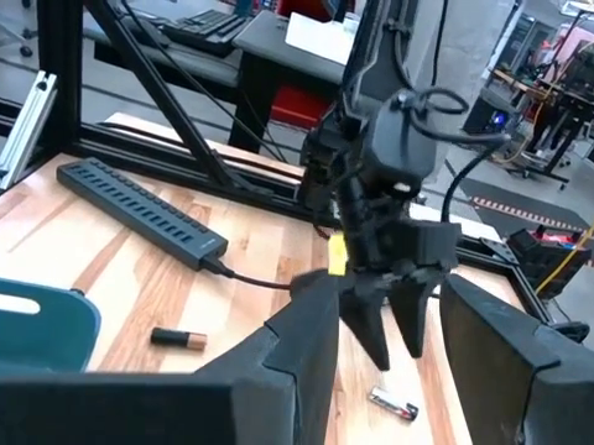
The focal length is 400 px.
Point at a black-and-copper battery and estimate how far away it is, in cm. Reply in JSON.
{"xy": [165, 338], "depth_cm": 36.7}
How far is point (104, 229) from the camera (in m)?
0.461
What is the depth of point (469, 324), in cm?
8.1
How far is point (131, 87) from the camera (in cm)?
267.8
